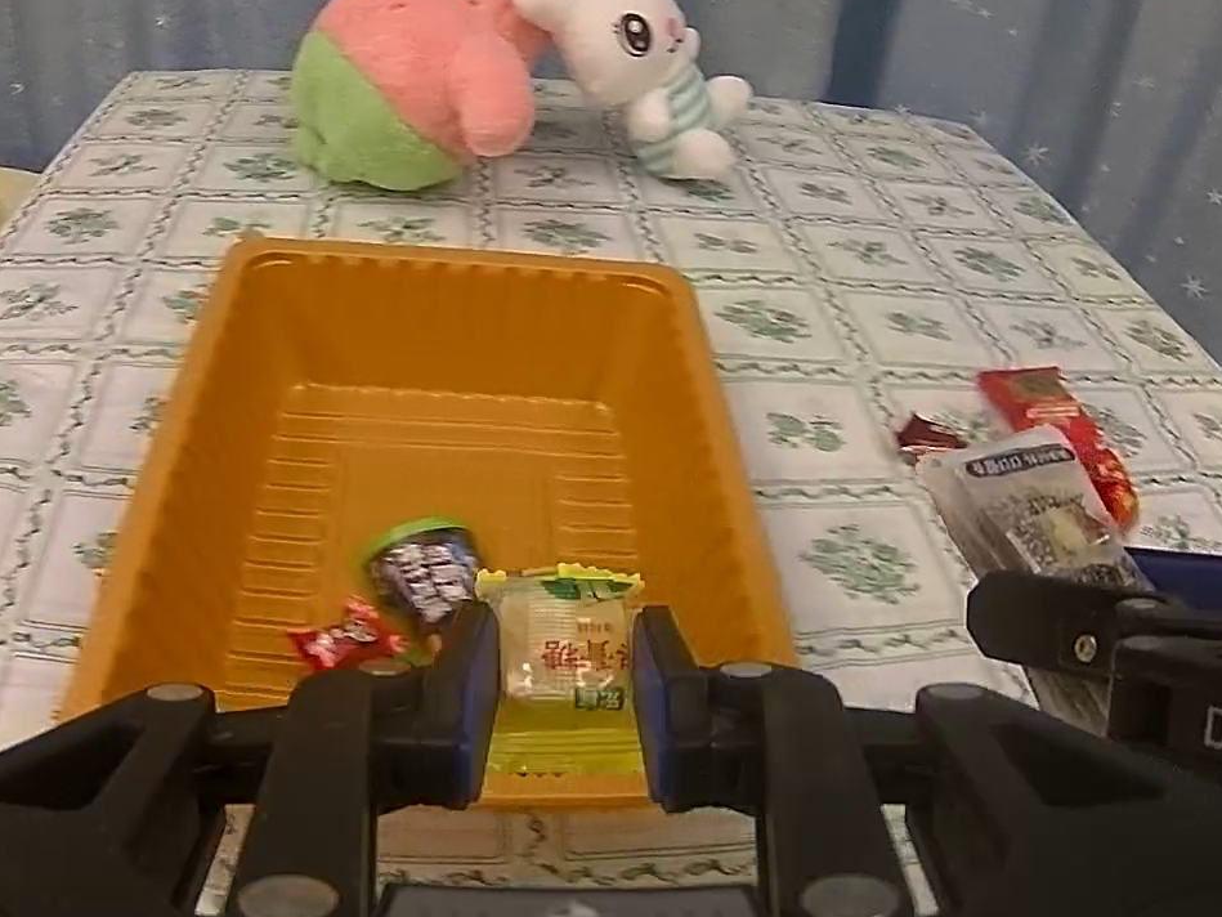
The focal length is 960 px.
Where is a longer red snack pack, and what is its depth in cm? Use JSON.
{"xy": [1021, 394], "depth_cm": 46.8}
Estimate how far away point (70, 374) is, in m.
0.423
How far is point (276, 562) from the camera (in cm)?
35.8
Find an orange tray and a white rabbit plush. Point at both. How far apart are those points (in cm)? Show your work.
Orange tray: at (542, 406), depth ≈ 44.9 cm
White rabbit plush: at (621, 34), depth ≈ 57.6 cm
Offset in the image plane ≈ 23.7 cm
Depth offset = 57.6 − 44.9 = 12.7 cm
Distance = √(offset in the image plane² + depth offset²) = √(23.7² + 12.7²) = 26.9 cm
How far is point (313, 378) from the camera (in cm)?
43.9
